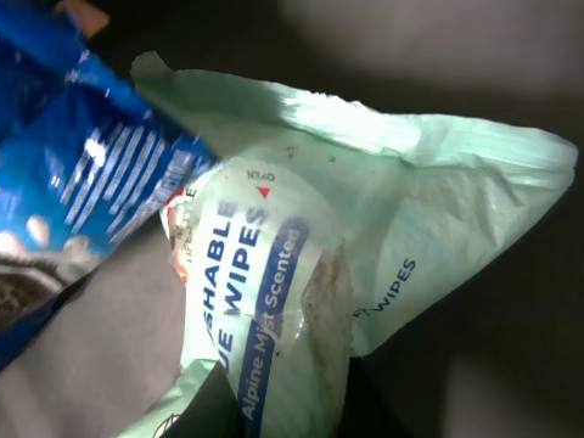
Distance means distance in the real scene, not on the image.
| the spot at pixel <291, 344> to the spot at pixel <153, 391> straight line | 7.8 cm |
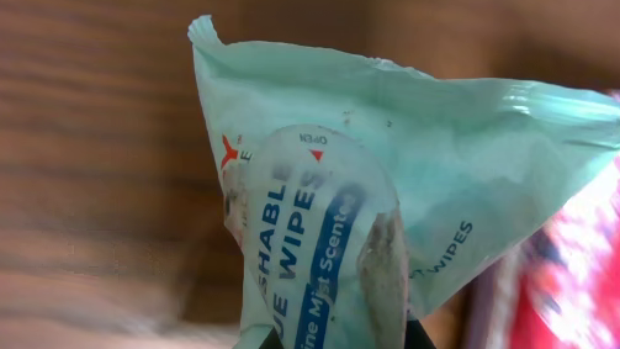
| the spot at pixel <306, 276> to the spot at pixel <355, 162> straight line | 2.3 cm |
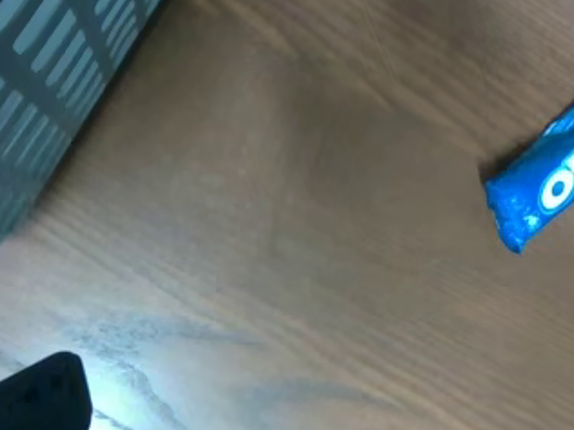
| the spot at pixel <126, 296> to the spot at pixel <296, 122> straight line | 15.5 cm |
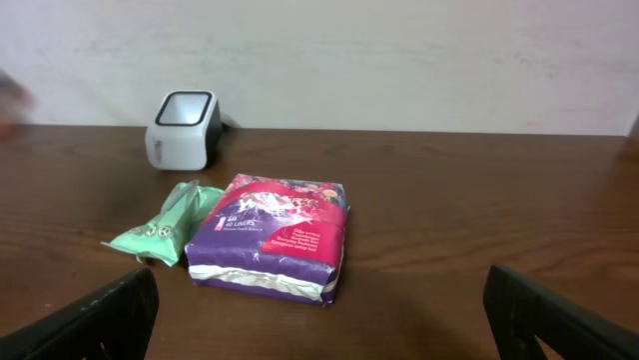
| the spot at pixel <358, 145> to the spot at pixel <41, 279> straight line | 43.8 cm |
